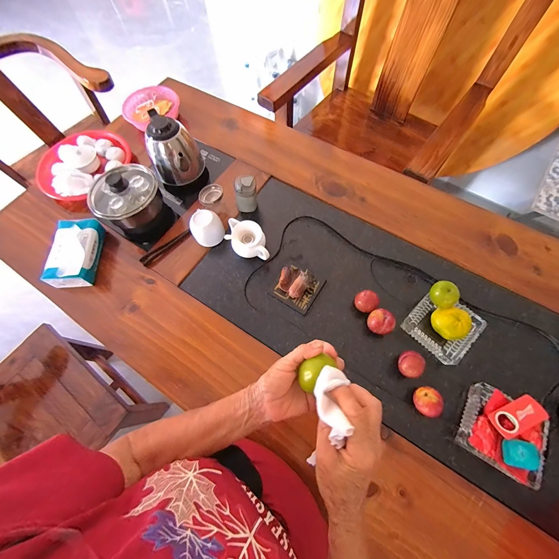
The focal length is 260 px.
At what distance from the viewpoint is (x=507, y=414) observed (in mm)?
454

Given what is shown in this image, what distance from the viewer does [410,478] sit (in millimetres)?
457

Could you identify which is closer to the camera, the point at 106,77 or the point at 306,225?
the point at 306,225

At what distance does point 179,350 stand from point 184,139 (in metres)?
0.52

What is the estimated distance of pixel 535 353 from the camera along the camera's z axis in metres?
0.54

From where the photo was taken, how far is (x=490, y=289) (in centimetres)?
58.3

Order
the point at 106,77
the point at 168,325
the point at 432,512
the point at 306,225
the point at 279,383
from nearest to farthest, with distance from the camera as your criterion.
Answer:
the point at 279,383 → the point at 432,512 → the point at 168,325 → the point at 306,225 → the point at 106,77

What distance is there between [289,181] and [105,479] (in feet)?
2.30

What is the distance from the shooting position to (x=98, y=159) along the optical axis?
76.9 cm

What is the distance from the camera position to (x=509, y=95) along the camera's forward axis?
1.10 meters

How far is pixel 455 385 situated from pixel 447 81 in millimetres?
1365

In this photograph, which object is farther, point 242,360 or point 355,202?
point 355,202

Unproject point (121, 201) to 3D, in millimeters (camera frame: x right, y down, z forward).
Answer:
(-368, -182, 616)

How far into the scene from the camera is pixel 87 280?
61.3 centimetres

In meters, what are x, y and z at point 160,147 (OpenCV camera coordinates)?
(-0.301, -0.331, 0.665)

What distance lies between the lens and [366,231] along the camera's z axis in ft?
2.19

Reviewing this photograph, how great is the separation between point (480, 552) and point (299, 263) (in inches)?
23.35

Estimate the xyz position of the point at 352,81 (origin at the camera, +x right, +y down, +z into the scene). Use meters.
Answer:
(0.386, -1.050, 1.402)

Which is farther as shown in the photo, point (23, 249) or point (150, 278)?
point (23, 249)

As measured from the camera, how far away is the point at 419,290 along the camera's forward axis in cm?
59.8

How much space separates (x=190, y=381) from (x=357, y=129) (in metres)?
1.51

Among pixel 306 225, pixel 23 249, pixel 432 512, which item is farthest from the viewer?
pixel 23 249

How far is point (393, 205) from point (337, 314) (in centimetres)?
33.4
